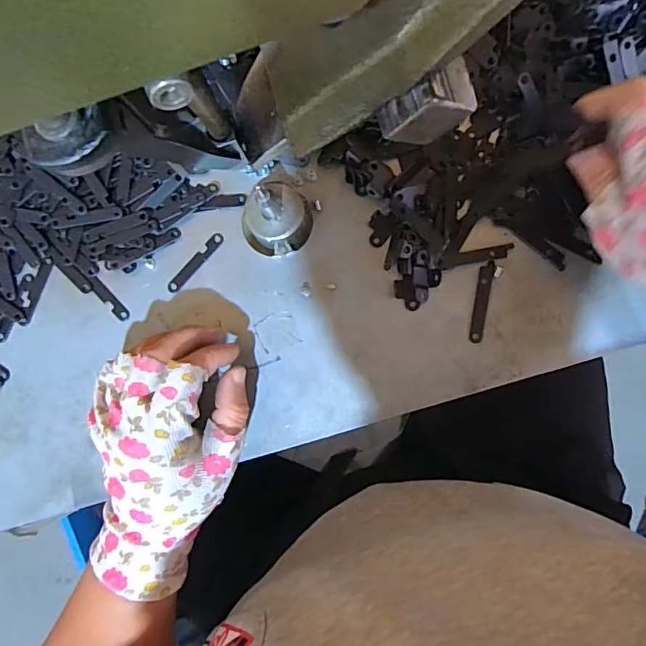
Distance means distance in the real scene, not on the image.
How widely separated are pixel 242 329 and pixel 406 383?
0.384 feet

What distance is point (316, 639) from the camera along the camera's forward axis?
0.844ft

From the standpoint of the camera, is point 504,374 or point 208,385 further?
point 504,374

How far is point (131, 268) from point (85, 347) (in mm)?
64

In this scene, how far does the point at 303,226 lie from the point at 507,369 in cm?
16.5

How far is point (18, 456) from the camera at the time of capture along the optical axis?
34.3 cm

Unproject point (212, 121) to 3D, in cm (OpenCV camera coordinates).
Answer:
(-4.4, -8.0, 19.4)

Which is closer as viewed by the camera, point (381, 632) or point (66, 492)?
point (381, 632)

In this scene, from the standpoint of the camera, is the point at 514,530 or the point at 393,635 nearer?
the point at 393,635

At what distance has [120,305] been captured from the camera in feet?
1.129

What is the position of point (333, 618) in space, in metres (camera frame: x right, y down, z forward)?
(0.006, 0.159, 0.262)

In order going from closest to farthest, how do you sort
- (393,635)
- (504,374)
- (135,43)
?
(135,43) → (393,635) → (504,374)

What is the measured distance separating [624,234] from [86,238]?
1.095 feet

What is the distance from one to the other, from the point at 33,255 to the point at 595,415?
0.502m

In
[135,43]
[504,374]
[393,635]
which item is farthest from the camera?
[504,374]

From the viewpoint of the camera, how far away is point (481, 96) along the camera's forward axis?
0.323 metres

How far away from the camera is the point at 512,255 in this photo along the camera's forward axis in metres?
0.320

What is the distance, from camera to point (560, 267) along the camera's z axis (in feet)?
1.038

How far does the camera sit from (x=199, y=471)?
0.909 feet

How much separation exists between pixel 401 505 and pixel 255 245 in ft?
0.703

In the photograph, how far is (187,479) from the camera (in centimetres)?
27.1

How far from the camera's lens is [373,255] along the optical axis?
1.079ft

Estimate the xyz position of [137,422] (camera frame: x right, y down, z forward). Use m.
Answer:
(-0.100, 0.054, 0.263)
